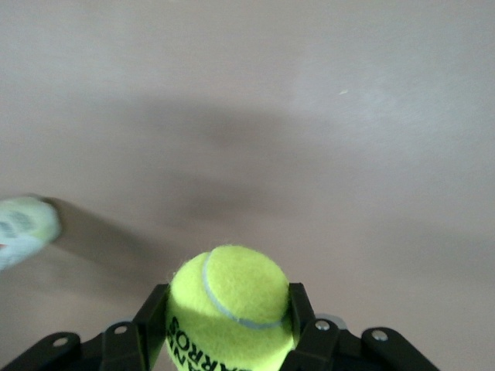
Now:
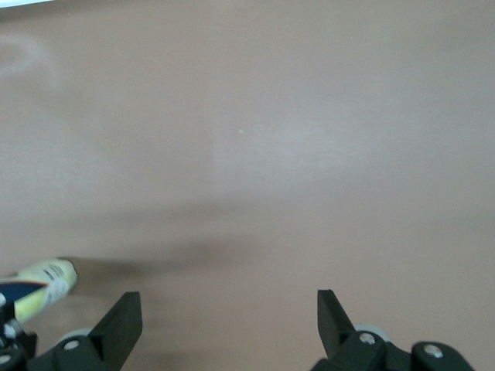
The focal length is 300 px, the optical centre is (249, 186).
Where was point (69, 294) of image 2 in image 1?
[50, 246]
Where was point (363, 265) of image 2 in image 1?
[460, 349]
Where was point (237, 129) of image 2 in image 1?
[336, 86]
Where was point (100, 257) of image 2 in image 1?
[93, 216]
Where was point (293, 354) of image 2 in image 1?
out of view
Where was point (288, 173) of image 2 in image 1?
[396, 182]
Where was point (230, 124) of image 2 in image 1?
[328, 75]
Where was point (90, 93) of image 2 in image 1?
out of view
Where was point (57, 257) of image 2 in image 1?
[39, 197]
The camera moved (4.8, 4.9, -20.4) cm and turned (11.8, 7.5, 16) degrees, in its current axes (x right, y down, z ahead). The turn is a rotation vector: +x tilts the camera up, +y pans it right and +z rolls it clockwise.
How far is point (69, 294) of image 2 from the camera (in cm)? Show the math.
In image 1: (50, 246)
Lens distortion: small
Corrected for the turn = (50, 246) rotated by (-11.8, -7.5, -16) degrees = (5, 395)
Parallax in y = 395 - 294 = 101 px
Pixels from centre = 395 - 186 = 209 px
Depth = (focal length × move down - pixels from centre × move ahead) / parallax = (300 × 4.9 - 209 × (-20.4)) / 101 = (1470 - (-4263.6)) / 101 = 5733.6 / 101 = 56.8 cm
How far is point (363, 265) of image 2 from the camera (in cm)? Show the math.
In image 1: (460, 349)
Lens distortion: small
Corrected for the turn = (460, 349) rotated by (-11.8, -7.5, -16) degrees = (471, 354)
Parallax in x = 471 - 363 = 108 px
Pixels from centre = 471 - 249 = 222 px
Depth = (focal length × move right - pixels from centre × move ahead) / parallax = (300 × 4.8 - 222 × (-20.4)) / 108 = (1440 - (-4528.8)) / 108 = 5968.8 / 108 = 55.3 cm
